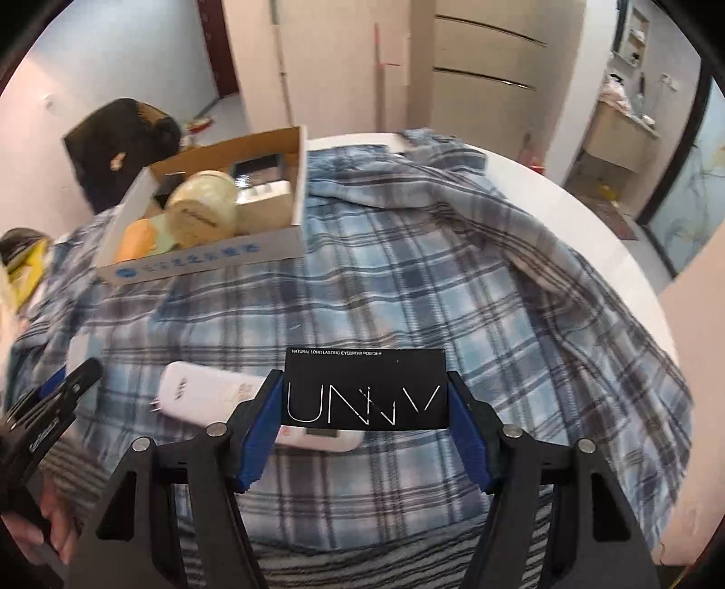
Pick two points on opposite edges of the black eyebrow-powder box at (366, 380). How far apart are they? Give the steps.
Actual size: about 3.2 cm
Edges: (366, 348), (366, 431)
Size in pixels = 431 - 348 = 83 px
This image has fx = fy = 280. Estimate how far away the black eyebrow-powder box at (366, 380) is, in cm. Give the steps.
Distance from the camera = focal length * actual size / size in pixels = 280 * 3.2 / 83 = 10.8 cm
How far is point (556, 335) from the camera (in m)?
0.180
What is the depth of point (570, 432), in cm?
14.5
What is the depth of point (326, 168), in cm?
29.5
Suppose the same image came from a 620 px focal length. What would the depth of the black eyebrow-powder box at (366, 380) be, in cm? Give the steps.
Distance from the camera = focal length * actual size / size in pixels = 620 * 3.2 / 83 = 23.9 cm
